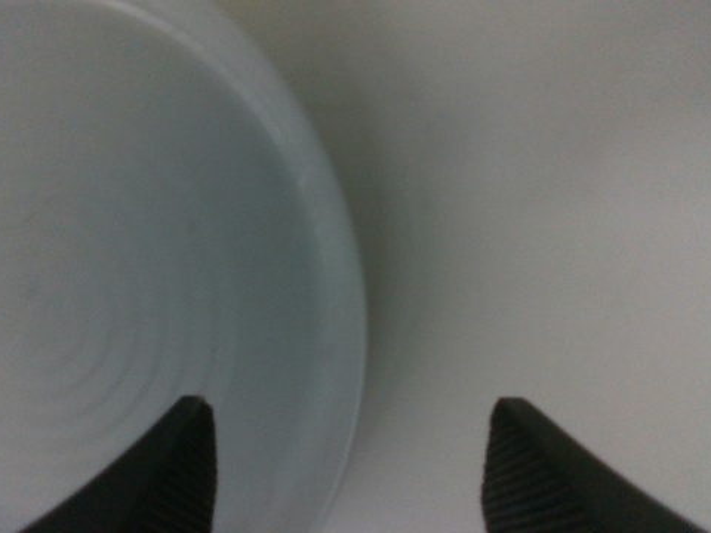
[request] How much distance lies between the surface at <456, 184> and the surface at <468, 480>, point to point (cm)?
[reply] 7.5
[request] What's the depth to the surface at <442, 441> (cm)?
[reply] 17.4
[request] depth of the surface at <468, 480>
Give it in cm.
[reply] 17.4
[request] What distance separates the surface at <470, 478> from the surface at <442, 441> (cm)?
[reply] 1.2
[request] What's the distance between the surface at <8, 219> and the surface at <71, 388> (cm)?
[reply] 4.9
